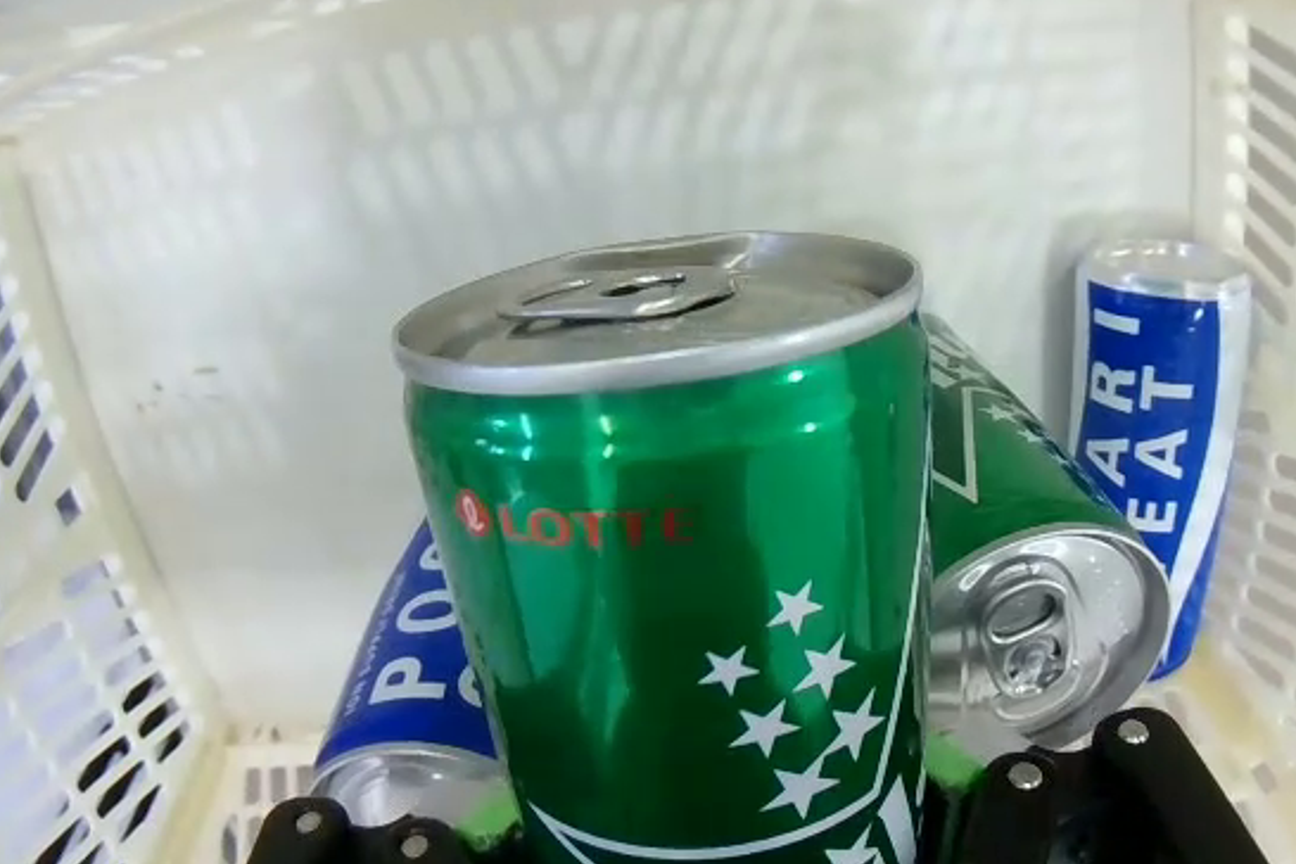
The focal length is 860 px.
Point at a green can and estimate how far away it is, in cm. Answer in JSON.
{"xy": [670, 435], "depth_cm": 7.6}
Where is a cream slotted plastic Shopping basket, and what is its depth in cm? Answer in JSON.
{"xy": [224, 126], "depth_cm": 20.3}
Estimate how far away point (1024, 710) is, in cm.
13.4
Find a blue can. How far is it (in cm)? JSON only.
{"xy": [407, 746], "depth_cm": 14.0}
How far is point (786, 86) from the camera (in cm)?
20.8
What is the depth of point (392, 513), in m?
0.262
